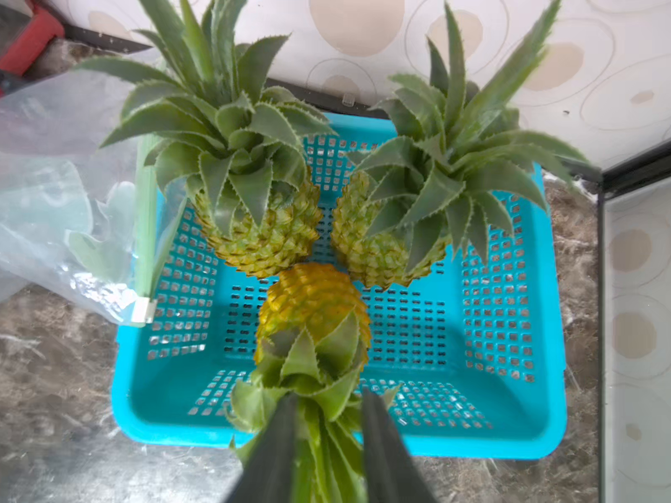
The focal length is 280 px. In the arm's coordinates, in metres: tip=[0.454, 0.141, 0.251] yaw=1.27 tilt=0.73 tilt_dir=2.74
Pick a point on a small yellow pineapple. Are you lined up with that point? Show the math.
Small yellow pineapple: pixel (313, 305)
Where the gripper would land if it went straight down: (310, 354)
Gap right in the picture ≈ -0.002 m
Gap up in the picture ≈ 0.041 m
Picture right, in the arm's axes = (cos(yaw), sin(yaw)) = (cos(1.27), sin(1.27)) = (0.296, 0.955)
Picture up, in the arm's axes = (-sin(yaw), cos(yaw)) = (-0.955, 0.296)
Move = gap right × picture right + gap up × picture up = -0.002 × (0.296, 0.955) + 0.041 × (-0.955, 0.296) = (-0.040, 0.010) m
New position = tip + move = (0.454, 0.141) + (-0.040, 0.010) = (0.414, 0.151) m
Length of the move = √((-0.040)² + 0.010²) = 0.041 m
Lined up (within 0.02 m)? 0.041 ≥ 0.02, so no
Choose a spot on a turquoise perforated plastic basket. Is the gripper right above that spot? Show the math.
Turquoise perforated plastic basket: pixel (472, 444)
Where the gripper would land if it went straight down: (310, 354)
Gap right in the picture ≈ 0.124 m
Gap up in the picture ≈ -0.054 m
Picture right, in the arm's axes = (cos(yaw), sin(yaw)) = (cos(1.27), sin(1.27)) = (0.296, 0.955)
Picture up, in the arm's axes = (-sin(yaw), cos(yaw)) = (-0.955, 0.296)
Move = gap right × picture right + gap up × picture up = 0.124 × (0.296, 0.955) + (-0.054) × (-0.955, 0.296) = (0.088, 0.102) m
New position = tip + move = (0.454, 0.141) + (0.088, 0.102) = (0.542, 0.243) m
Length of the move = √(0.088² + 0.102²) = 0.135 m
Lined up (within 0.02 m)? 0.135 ≥ 0.02, so no
